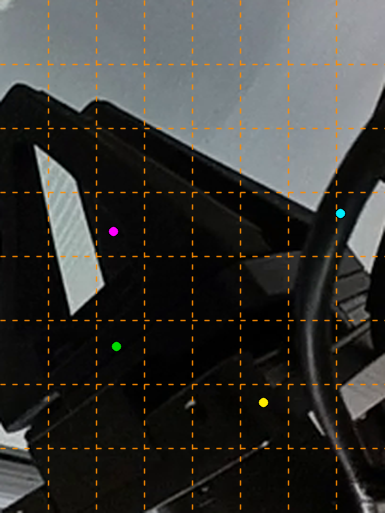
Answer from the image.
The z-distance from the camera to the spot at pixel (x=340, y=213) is 3.0 in.
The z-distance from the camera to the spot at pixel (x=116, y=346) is 4.3 in.
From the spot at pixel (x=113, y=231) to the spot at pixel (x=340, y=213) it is 2.0 in.
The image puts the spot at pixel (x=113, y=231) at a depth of 4.6 in.
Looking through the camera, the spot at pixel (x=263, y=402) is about 3.5 in away.
